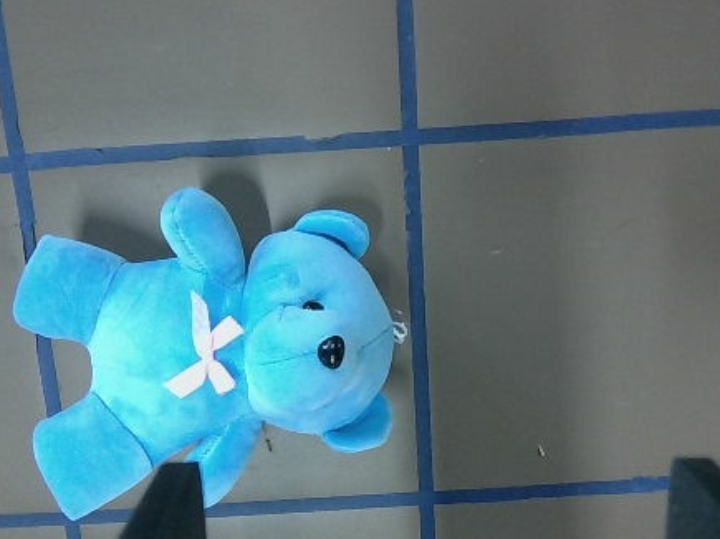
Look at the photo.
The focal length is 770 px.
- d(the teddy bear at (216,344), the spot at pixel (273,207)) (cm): 9.8
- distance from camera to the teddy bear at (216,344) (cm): 41.6
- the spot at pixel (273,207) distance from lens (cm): 46.8
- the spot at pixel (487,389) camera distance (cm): 48.1
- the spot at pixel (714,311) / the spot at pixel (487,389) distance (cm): 14.9
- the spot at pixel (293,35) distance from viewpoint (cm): 45.7
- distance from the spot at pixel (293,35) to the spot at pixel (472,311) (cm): 19.8
